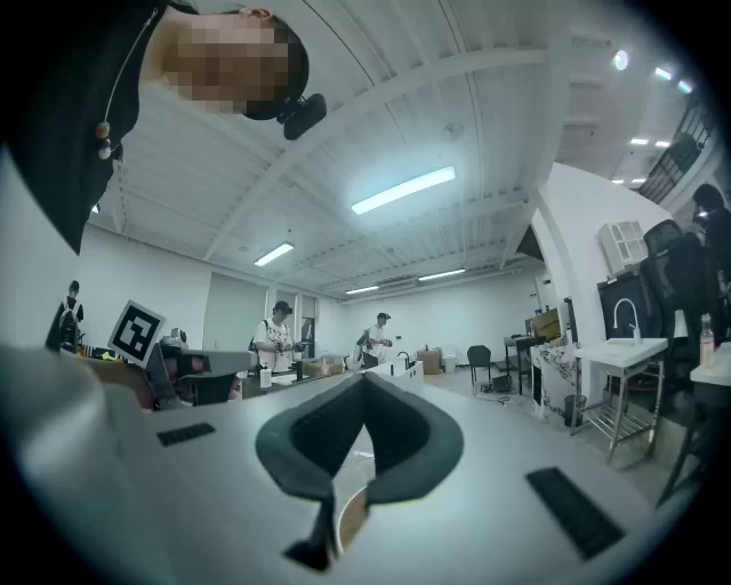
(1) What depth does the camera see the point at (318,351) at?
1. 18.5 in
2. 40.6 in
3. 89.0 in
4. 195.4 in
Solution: 4
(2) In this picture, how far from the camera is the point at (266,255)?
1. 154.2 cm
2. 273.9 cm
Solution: 2
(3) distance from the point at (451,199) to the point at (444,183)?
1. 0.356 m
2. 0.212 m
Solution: 1
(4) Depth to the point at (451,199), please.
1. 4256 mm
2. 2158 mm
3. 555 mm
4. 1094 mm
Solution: 2
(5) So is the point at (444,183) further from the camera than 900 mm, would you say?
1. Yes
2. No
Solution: 1
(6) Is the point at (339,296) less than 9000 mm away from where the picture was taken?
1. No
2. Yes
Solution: 2
